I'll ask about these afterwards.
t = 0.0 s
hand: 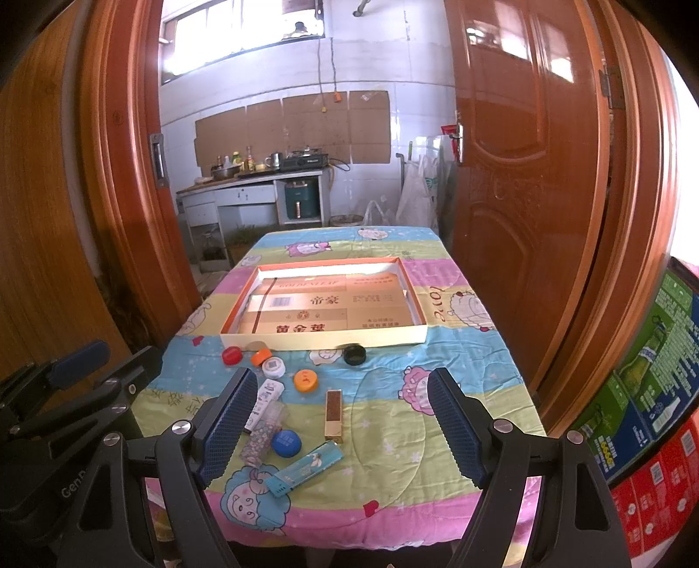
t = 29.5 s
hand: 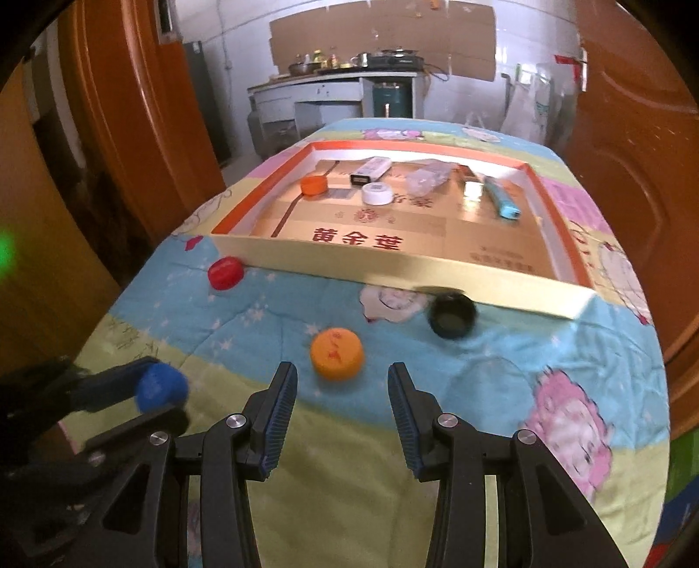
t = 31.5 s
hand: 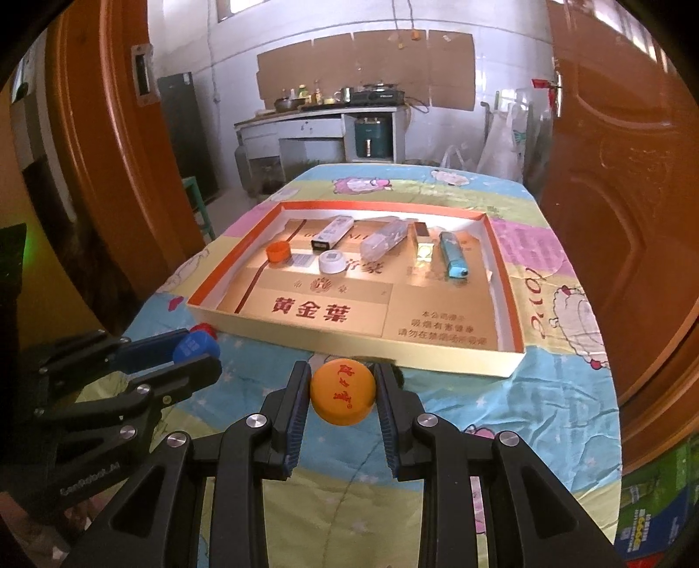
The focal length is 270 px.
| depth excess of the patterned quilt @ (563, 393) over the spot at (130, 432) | 8.8cm |
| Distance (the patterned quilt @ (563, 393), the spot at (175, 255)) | 48.1cm |
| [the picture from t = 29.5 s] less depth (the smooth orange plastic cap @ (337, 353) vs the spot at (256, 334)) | the smooth orange plastic cap @ (337, 353) |
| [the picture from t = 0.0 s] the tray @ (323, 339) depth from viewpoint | 36.2cm |
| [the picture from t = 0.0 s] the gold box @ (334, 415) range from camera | 26.2cm |
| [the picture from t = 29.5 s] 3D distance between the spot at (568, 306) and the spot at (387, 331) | 13.0cm |
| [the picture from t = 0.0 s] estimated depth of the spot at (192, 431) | 6.9cm |
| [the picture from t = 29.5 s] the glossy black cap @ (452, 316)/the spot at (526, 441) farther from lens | the glossy black cap @ (452, 316) |
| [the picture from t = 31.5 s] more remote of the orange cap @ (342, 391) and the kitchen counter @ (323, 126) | the kitchen counter |
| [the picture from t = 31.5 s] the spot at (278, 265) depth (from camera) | 30.1cm |
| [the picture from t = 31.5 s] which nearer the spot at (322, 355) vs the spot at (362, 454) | the spot at (362, 454) |
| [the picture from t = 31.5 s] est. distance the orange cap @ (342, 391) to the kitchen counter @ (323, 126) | 177.8cm |
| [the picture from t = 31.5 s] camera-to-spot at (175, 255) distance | 33.1cm |
